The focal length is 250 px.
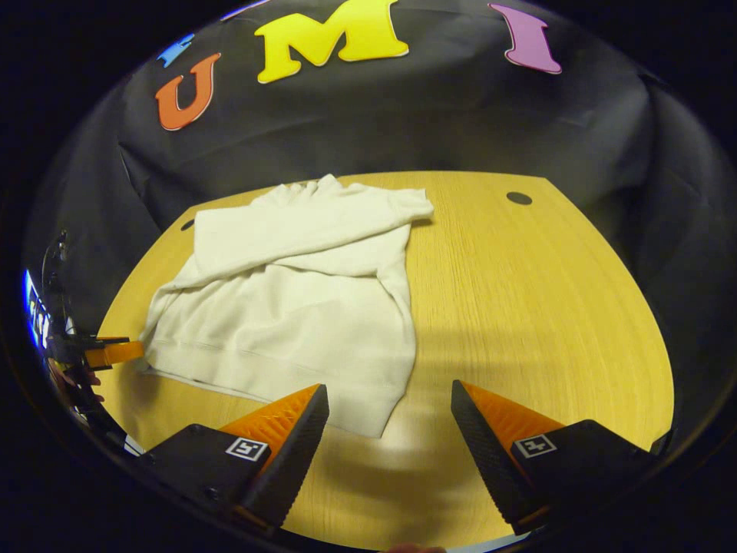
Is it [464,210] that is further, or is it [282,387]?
[464,210]

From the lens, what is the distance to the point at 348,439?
0.17 m

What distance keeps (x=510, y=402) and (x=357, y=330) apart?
173 millimetres

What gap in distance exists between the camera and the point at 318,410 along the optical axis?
12.3 cm

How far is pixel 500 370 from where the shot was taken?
0.646 ft

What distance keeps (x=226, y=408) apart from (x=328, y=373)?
0.14 metres

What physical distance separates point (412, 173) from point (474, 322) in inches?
18.53

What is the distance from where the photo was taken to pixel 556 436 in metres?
0.06

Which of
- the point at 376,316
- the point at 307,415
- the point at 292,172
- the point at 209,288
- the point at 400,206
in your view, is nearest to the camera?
the point at 307,415

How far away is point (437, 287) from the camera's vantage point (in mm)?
289

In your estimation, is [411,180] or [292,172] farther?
[292,172]

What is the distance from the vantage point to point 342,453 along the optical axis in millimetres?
163

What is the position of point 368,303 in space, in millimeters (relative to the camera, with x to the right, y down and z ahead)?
(0, 34, 274)

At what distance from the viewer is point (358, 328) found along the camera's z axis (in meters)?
0.25

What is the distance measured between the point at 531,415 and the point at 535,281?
241 millimetres

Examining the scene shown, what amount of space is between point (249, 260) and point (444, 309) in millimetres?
277

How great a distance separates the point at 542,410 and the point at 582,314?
0.487 feet

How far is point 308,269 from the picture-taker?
0.33 meters

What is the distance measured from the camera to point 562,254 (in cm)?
29.0

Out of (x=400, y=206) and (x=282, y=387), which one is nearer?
(x=282, y=387)

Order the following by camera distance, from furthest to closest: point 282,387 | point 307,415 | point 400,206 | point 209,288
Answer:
point 400,206 → point 209,288 → point 282,387 → point 307,415

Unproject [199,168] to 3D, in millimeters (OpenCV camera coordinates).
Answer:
(-573, -406, 599)

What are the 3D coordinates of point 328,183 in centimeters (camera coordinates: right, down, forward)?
(-9.8, -24.7, 54.2)
